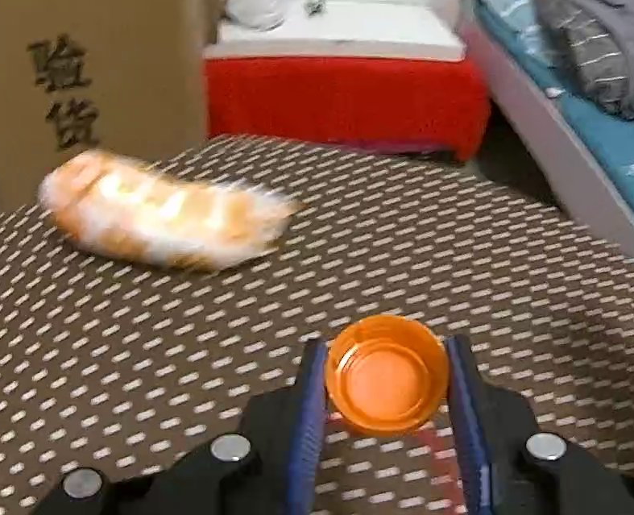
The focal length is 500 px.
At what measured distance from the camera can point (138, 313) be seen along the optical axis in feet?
0.786

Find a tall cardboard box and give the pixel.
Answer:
(74, 29)

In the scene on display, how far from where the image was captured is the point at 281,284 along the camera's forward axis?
25.8 centimetres

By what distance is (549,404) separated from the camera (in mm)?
217

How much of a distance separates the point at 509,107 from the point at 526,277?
1.096 m

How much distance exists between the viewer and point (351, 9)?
1323 mm

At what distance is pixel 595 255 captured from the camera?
0.285 meters

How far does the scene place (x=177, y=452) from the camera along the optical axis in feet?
0.640

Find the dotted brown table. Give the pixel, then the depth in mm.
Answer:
(58, 416), 199 mm

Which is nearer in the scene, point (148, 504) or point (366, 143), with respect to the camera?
point (148, 504)

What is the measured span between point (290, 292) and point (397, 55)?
1.113 metres

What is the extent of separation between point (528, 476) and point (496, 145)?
1.661 meters

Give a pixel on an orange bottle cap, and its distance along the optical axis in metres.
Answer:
(388, 385), 0.124 metres

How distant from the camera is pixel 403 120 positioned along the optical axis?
1310mm

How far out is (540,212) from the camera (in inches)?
12.17

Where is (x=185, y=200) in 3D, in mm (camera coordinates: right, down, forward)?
(-66, -28, 242)

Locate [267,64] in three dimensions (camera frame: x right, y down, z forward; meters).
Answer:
(-0.130, -0.463, 1.133)

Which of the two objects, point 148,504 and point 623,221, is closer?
point 148,504

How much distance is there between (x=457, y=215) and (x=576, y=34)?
961 millimetres

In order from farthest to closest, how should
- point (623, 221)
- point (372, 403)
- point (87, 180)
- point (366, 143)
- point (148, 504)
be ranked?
point (366, 143), point (623, 221), point (87, 180), point (372, 403), point (148, 504)
